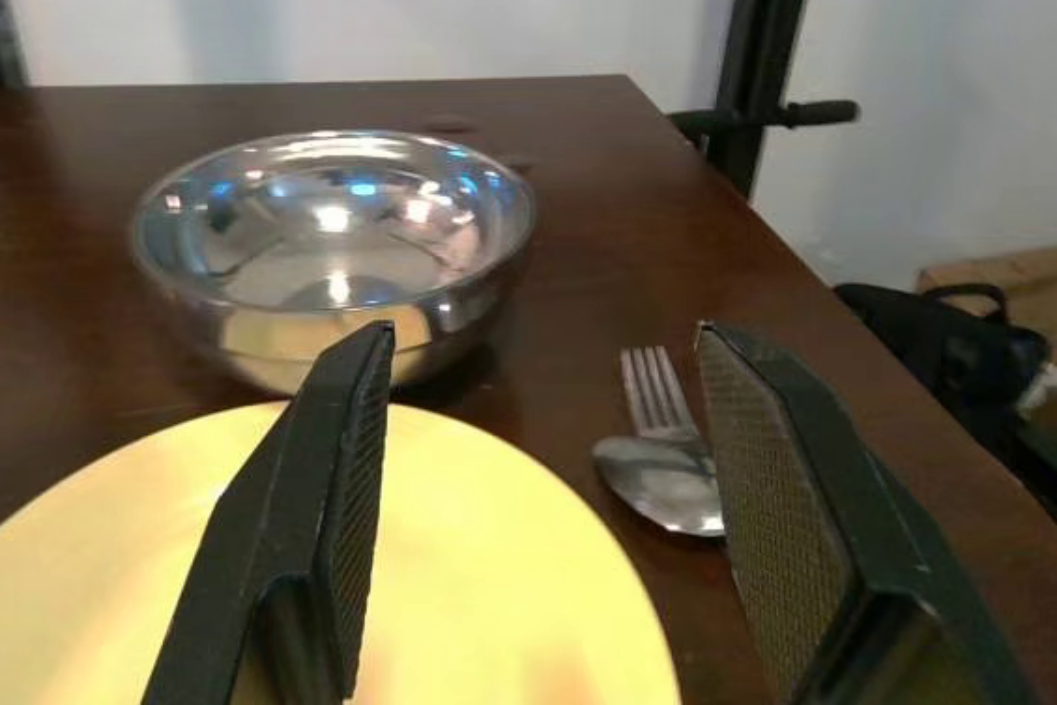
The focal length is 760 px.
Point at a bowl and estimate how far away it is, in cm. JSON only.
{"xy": [285, 242], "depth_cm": 33.9}
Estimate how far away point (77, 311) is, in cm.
35.4
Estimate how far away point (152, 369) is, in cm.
31.7
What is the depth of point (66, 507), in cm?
23.4
